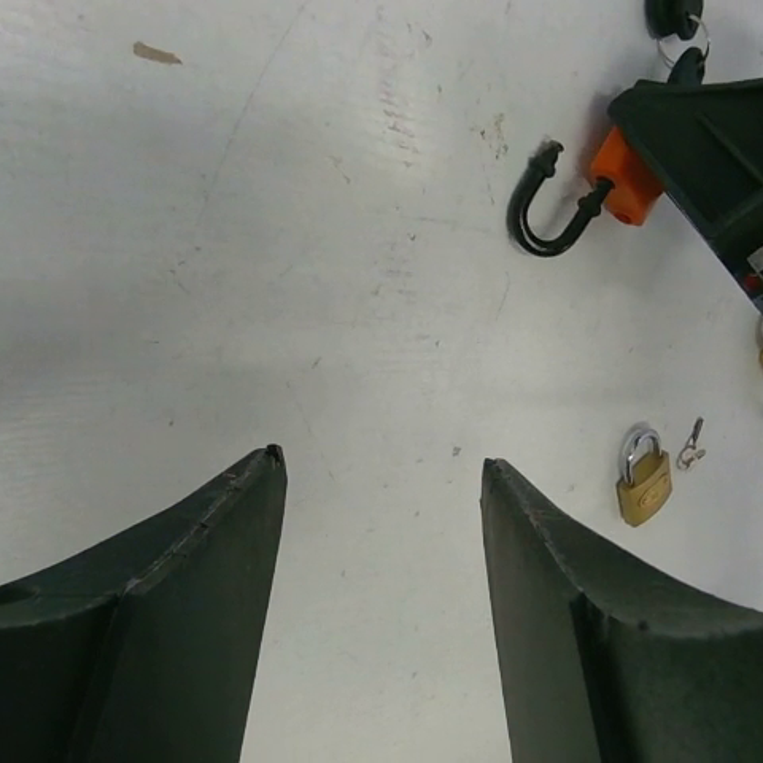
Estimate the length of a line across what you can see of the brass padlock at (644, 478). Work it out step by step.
Actual size: about 5.6 cm
Endpoints: (644, 426), (644, 522)
Size in pixels = 522 - 426 = 96 px
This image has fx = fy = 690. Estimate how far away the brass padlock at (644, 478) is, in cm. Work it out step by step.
Distance = focal length * actual size / size in pixels = 690 * 5.6 / 96 = 40.2 cm
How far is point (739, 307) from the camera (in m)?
0.410
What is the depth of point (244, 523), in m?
0.116
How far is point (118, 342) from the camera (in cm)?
19.4
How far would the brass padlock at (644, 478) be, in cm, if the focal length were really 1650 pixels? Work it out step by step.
Distance = focal length * actual size / size in pixels = 1650 * 5.6 / 96 = 96.2 cm
